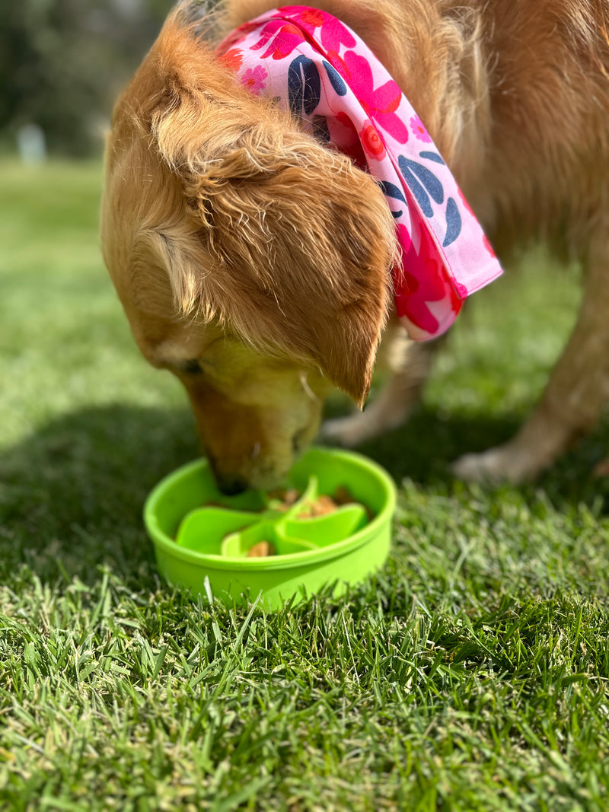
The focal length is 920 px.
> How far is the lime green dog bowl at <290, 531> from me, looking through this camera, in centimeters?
It's roughly 62.1 centimeters from the lens.
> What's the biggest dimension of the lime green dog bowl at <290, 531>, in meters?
Around 0.160 meters, longest side.
